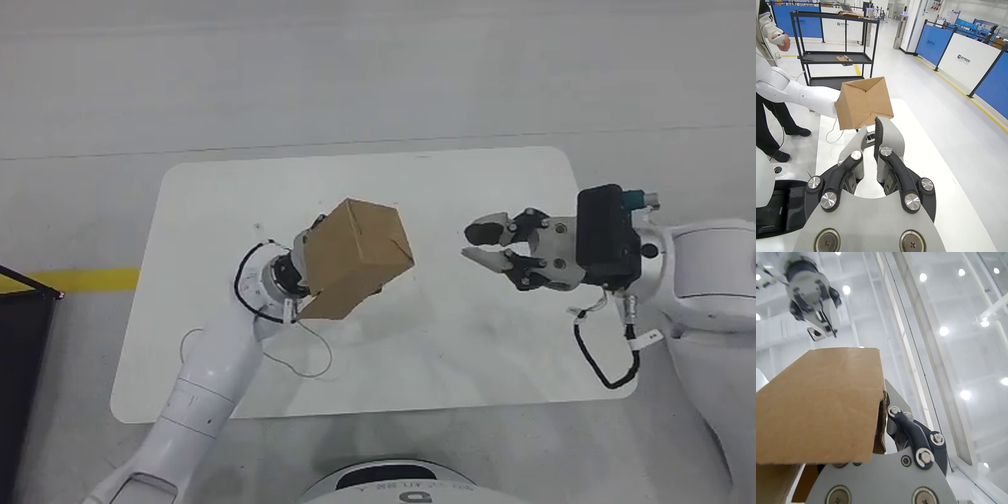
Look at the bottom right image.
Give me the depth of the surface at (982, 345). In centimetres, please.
570 centimeters.
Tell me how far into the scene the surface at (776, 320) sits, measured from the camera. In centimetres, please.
672 centimeters.
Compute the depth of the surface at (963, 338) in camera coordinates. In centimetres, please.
587 centimeters.
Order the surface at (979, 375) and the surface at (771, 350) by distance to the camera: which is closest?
The surface at (979, 375).
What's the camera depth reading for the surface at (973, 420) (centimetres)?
534 centimeters.
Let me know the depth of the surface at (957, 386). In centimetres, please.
556 centimeters.
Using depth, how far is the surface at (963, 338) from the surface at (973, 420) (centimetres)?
416 centimeters.
